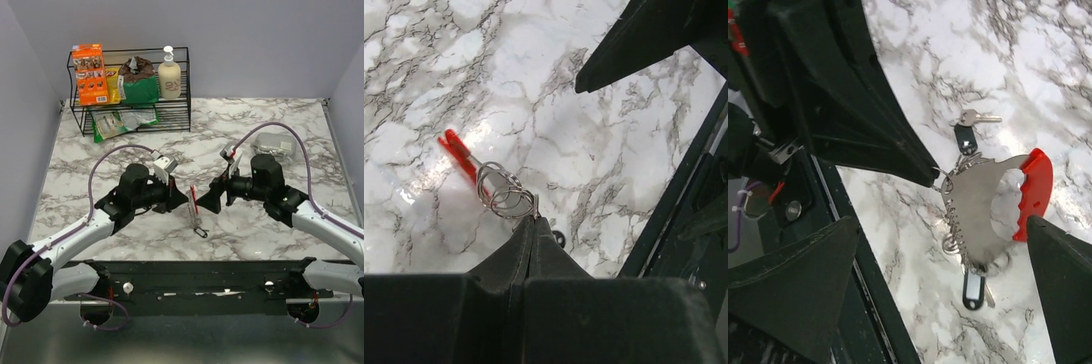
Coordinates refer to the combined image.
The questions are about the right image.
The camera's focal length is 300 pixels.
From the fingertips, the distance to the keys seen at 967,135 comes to 22 centimetres.
